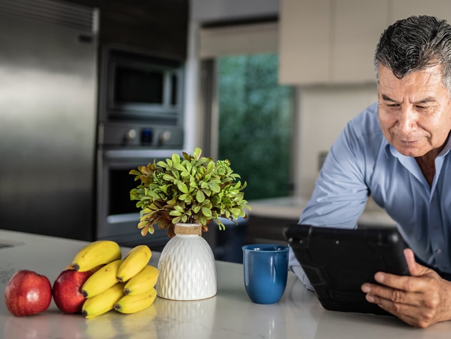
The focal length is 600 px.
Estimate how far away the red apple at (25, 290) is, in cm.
112.2
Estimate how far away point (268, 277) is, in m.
1.251
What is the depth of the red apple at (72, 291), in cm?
114.1
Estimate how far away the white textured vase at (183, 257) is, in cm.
126.1
